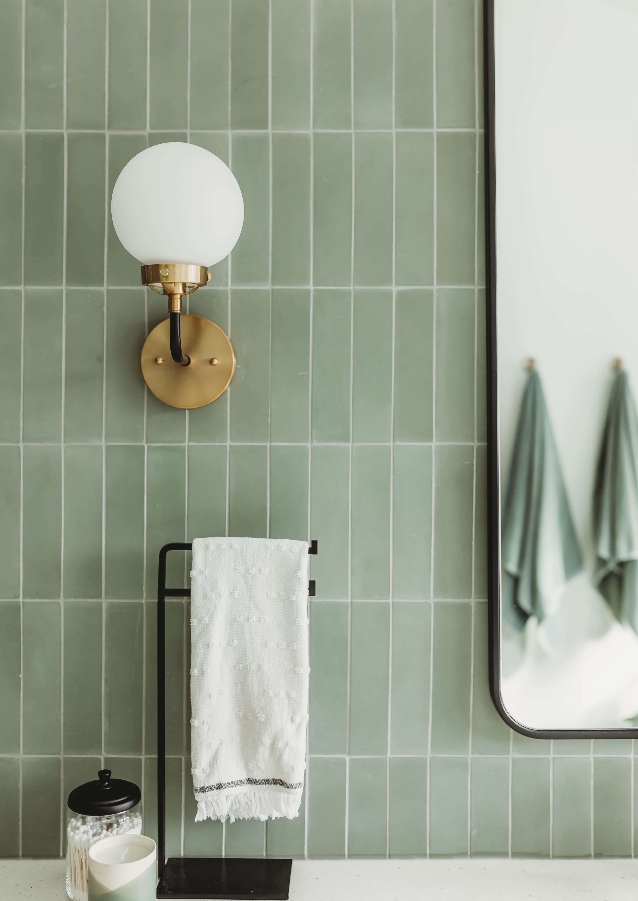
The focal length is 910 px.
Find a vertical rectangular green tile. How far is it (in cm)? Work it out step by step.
Location: (369, 677)
Edges: (369, 752), (371, 603)
Size in the image = sqrt((371 - 369)^2 + (752 - 603)^2) = 149 px
Real size: about 20.0 cm
Distance from the camera = focal length * real size / size in the image = 910 * 20.0 / 149 = 122.1 cm
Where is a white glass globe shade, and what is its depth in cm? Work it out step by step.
Location: (177, 205)
Edges: (113, 190), (243, 222)
Size in the image = sqrt((243 - 113)^2 + (222 - 190)^2) = 134 px
Real size: about 15.9 cm
Distance from the camera = focal length * real size / size in the image = 910 * 15.9 / 134 = 108.0 cm
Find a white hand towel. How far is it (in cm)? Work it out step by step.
Location: (247, 676)
Edges: (245, 819), (250, 538)
Size in the image = sqrt((250 - 245)^2 + (819 - 538)^2) = 281 px
Real size: about 35.7 cm
Distance from the camera = focal length * real size / size in the image = 910 * 35.7 / 281 = 115.6 cm
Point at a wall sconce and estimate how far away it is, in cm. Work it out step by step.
Location: (177, 261)
Edges: (172, 142), (190, 409)
Size in the image = sqrt((190 - 172)^2 + (409 - 142)^2) = 268 px
Real size: about 32.2 cm
Distance from the camera = focal length * real size / size in the image = 910 * 32.2 / 268 = 109.3 cm
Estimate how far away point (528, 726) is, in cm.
121.3
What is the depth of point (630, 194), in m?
1.212
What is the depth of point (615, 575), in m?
1.217
